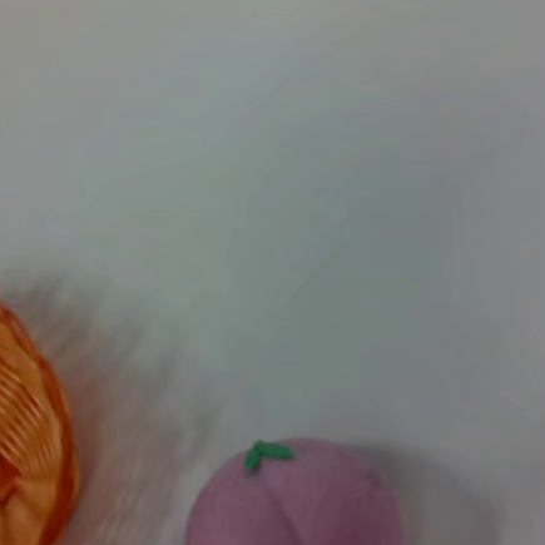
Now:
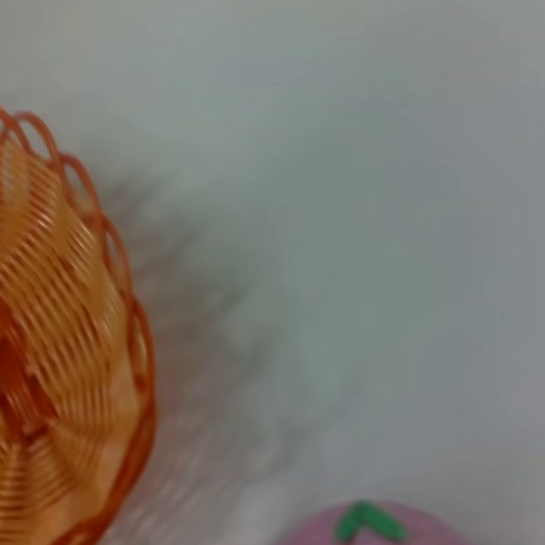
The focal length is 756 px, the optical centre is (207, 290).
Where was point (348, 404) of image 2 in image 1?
[235, 379]
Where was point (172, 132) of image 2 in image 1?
[62, 236]
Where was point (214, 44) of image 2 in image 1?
[77, 162]
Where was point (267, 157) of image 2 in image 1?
[134, 226]
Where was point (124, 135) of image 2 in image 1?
[29, 253]
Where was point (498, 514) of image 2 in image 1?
[358, 414]
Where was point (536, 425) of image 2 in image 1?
[369, 338]
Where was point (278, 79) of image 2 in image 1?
[128, 168]
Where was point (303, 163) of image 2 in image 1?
[161, 220]
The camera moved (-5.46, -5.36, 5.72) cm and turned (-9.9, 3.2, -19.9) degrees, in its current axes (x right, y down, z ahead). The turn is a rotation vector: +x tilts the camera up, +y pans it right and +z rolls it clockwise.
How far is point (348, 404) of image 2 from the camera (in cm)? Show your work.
Same point in image 1: (235, 379)
Lens distortion: small
Corrected for the turn = (235, 379) rotated by (9.9, -3.2, 19.9) degrees = (184, 247)
Disparity in x = 184 - 348 = -164 px
Pixels from centre = 184 - 207 = -23 px
Depth = (focal length * move right - pixels from centre * move ahead) / disparity = (756 * (-5.46) - (-23) * 5.72) / (-164) = (-4127.76 - (-131.56)) / (-164) = -3996.2 / (-164) = 24.4 cm
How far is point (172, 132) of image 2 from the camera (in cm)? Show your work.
Same point in image 1: (62, 236)
Lens distortion: small
Corrected for the turn = (62, 236) rotated by (9.9, -3.2, 19.9) degrees = (64, 46)
Disparity in x = 64 - 172 = -108 px
Pixels from centre = 64 - 207 = -143 px
Depth = (focal length * move right - pixels from centre * move ahead) / disparity = (756 * (-5.46) - (-143) * 5.72) / (-108) = (-4127.76 - (-817.96)) / (-108) = -3309.8 / (-108) = 30.6 cm
